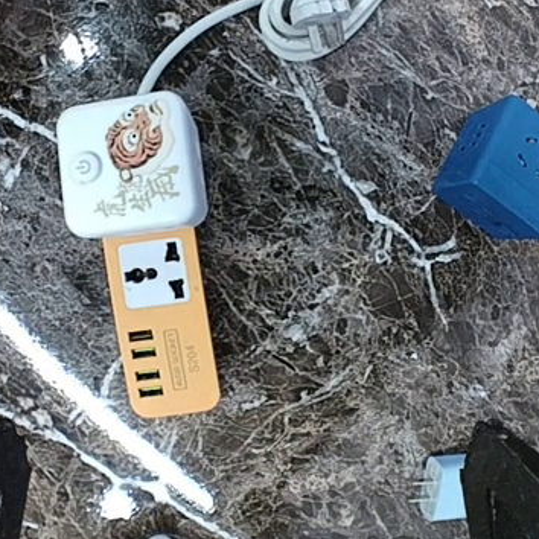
The blue cube socket @ (x=509, y=165) lies ahead of the gripper tips, along the gripper axis, by 173 millimeters.
The TCP must translate sideways to align with the blue cube socket @ (x=509, y=165), by 138 millimeters to the right.
